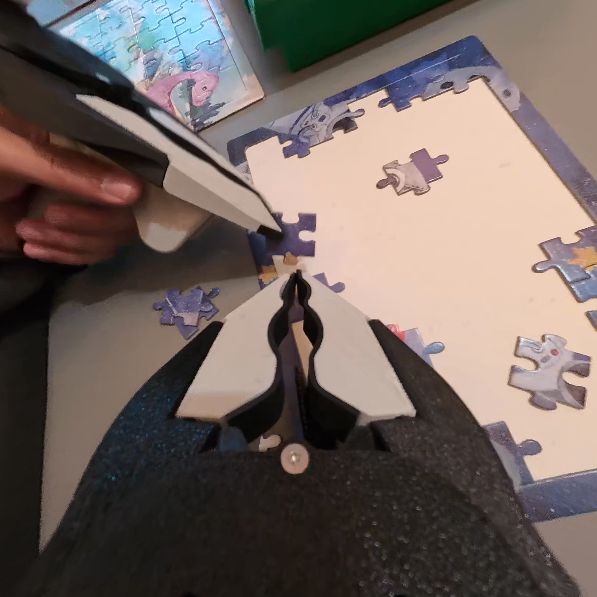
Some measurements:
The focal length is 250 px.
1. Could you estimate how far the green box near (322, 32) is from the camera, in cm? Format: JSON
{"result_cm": 21}
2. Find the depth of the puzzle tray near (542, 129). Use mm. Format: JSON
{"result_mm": 166}
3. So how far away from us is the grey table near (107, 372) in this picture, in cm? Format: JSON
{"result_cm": 19}
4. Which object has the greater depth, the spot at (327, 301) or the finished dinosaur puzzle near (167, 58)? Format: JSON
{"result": "finished dinosaur puzzle near (167, 58)"}
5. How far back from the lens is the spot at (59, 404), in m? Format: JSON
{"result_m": 0.19}
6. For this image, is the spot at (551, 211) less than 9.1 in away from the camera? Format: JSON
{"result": true}
